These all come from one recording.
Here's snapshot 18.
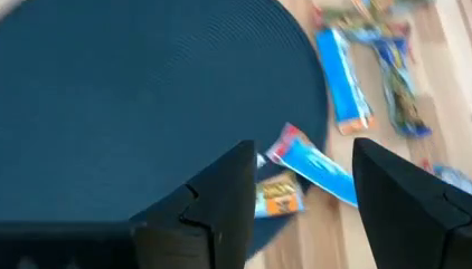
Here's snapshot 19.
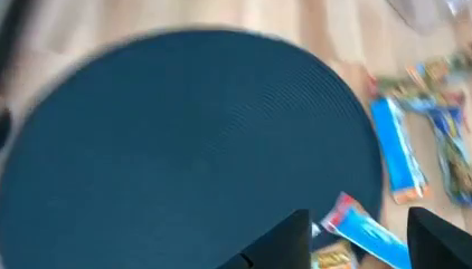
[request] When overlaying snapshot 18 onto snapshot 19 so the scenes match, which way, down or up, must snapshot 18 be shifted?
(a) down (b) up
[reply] (a) down
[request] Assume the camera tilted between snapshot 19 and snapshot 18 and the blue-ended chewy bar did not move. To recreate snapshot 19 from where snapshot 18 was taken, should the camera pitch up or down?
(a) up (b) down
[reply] (a) up
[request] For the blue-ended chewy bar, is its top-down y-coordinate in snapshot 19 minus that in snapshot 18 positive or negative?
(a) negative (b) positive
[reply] (b) positive
